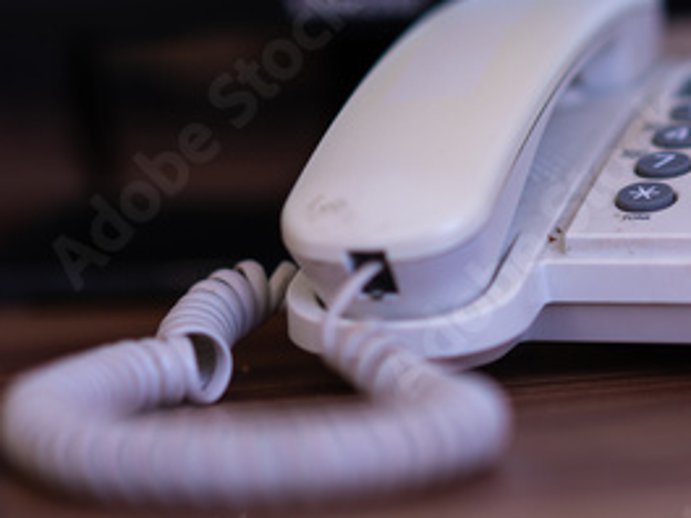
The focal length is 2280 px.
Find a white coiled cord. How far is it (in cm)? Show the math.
Position in the image: (249, 446)
Endpoints: (3, 414), (506, 409)
Size in the image = sqrt((506 - 3)^2 + (414 - 409)^2) = 503 px
True size: about 10.9 cm
Depth = focal length * true size / size in the image = 2280 * 10.9 / 503 = 49.4 cm
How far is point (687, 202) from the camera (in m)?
0.57
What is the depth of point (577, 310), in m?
0.56
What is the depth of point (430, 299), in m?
0.55
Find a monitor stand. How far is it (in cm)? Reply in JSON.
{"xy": [111, 231], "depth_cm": 69.8}
